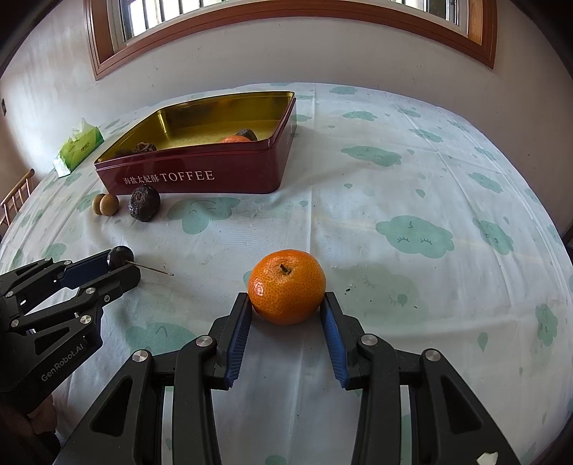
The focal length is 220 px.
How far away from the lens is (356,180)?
0.199m

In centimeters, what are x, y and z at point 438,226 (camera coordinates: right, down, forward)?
(13.5, -1.5, 16.1)

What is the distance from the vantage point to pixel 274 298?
0.102 metres

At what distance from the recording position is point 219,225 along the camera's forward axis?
0.170 meters

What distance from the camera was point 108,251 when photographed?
138 mm

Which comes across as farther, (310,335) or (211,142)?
(211,142)

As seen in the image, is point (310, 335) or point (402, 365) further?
point (310, 335)

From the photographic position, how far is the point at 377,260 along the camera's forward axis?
144mm

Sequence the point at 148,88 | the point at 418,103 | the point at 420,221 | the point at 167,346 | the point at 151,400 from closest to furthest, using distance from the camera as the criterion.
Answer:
the point at 151,400, the point at 167,346, the point at 420,221, the point at 418,103, the point at 148,88

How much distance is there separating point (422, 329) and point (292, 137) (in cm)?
24.6

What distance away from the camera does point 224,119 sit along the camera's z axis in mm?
303

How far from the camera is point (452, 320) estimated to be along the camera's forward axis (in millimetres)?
111

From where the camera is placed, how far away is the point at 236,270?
0.145 m

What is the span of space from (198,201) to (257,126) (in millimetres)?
171

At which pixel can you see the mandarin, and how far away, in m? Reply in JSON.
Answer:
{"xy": [287, 286], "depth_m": 0.103}

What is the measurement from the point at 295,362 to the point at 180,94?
87.3cm

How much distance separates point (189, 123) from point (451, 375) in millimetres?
423

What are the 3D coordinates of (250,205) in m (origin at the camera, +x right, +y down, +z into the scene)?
(-0.029, -0.031, 0.182)
